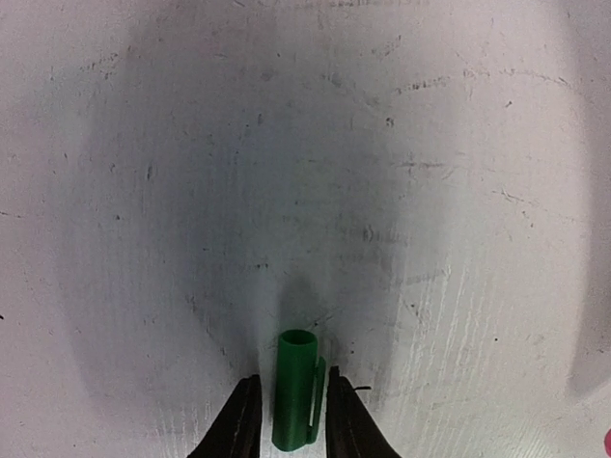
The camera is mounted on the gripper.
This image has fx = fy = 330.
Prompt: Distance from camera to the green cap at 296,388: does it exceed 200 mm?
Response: no

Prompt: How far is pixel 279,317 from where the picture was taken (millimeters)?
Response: roughly 97 mm

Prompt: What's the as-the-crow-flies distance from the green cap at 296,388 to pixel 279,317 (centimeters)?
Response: roughly 2.2 cm

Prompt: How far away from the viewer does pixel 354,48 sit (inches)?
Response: roughly 3.3 in

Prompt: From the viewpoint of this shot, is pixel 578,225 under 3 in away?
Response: no

